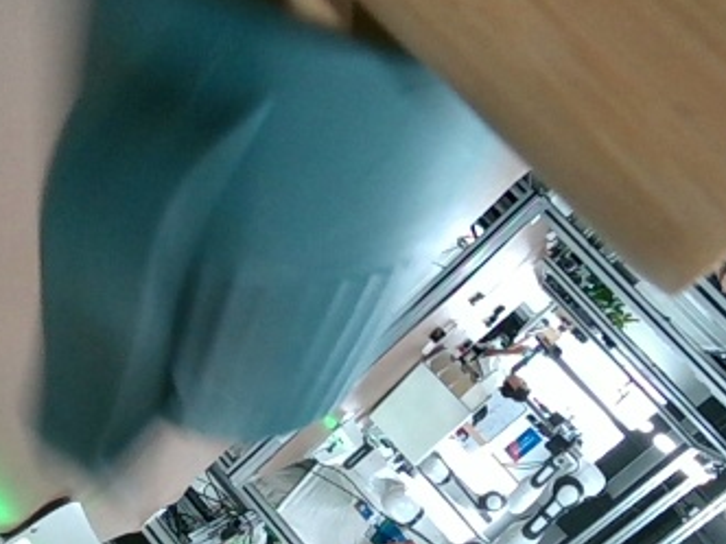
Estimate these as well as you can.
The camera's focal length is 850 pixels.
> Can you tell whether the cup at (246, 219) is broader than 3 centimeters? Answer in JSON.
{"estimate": true}
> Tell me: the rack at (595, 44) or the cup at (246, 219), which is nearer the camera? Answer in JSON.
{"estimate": "rack"}
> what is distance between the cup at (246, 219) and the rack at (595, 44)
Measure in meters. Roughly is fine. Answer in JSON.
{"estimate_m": 0.05}
